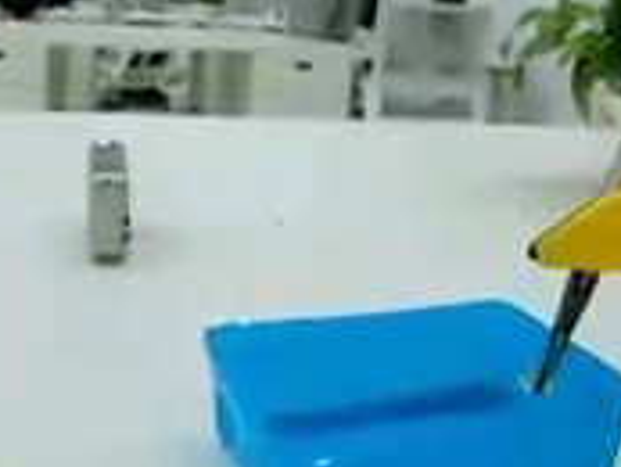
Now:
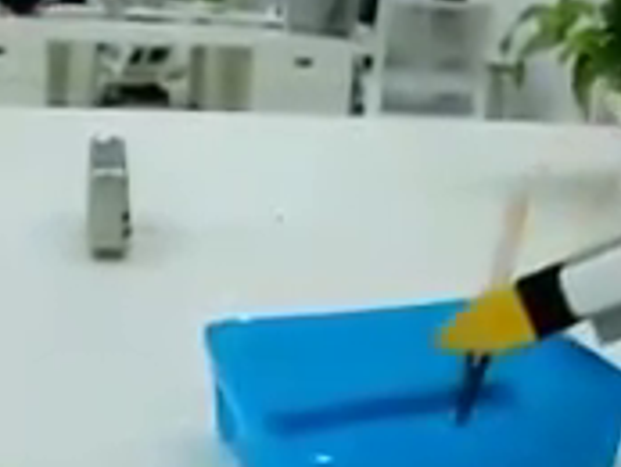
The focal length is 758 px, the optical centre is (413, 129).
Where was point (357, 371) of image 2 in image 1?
[356, 375]
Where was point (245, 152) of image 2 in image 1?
[245, 156]
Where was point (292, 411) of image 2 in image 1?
[293, 414]
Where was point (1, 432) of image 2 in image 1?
[1, 434]
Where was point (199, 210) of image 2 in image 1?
[198, 213]
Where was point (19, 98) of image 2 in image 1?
[19, 102]
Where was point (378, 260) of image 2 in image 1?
[378, 264]
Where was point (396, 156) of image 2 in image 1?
[396, 159]
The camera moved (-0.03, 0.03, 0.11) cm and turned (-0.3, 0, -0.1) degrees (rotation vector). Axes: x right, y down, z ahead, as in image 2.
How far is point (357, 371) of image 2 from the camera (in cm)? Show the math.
In image 1: (356, 375)
Lens distortion: too large to triangulate
Depth by eye ≈ 36.2 cm
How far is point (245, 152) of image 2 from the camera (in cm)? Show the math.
In image 1: (245, 156)
Lens distortion: small
Without the rotation = (245, 156) rotated by (0.3, 0, 0.1) degrees = (245, 152)
Parallax in x = 245 − 245 = 0 px, too small to triangulate
Depth by eye ≈ 92.7 cm
